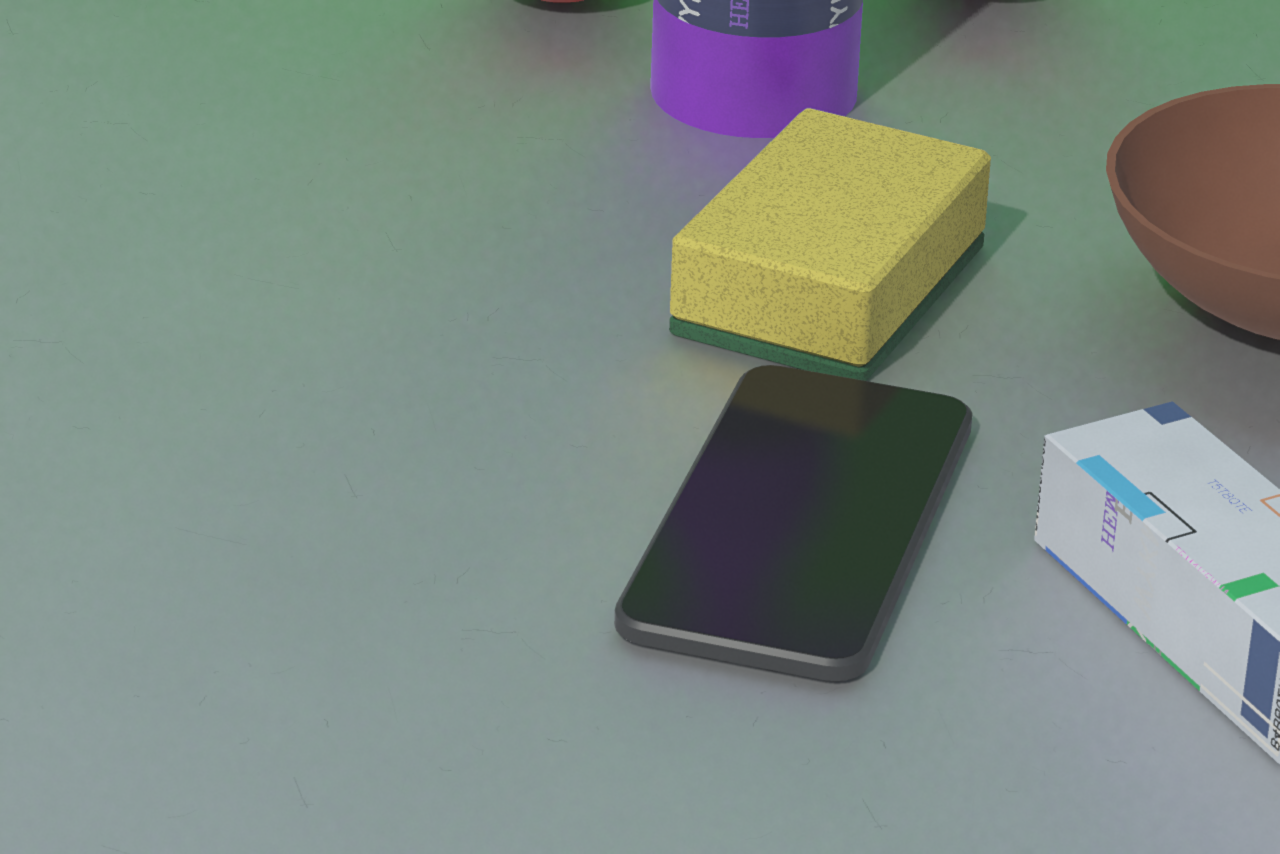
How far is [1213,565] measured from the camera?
3.584 ft

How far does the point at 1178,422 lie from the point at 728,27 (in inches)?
11.27

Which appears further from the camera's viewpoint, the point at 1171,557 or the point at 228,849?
the point at 1171,557

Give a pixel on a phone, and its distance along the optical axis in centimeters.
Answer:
[796, 524], 116.0 centimeters

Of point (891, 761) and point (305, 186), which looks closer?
point (891, 761)

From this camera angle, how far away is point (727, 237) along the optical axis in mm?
1252

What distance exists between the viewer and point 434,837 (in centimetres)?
103.9

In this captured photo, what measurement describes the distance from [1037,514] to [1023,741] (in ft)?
0.337

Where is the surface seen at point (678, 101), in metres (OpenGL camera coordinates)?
(0.014, 0.117, -1.399)

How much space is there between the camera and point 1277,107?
134.2cm

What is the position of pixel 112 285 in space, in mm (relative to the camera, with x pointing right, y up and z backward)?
(-175, 47, -1288)

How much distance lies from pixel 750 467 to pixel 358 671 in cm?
15.2

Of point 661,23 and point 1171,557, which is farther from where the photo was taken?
point 661,23

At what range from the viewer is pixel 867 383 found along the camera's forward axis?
123.2 cm

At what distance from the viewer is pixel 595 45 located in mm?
1453

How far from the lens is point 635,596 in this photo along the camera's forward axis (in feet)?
3.692

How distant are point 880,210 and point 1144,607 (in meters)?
0.205

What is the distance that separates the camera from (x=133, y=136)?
4.527 feet
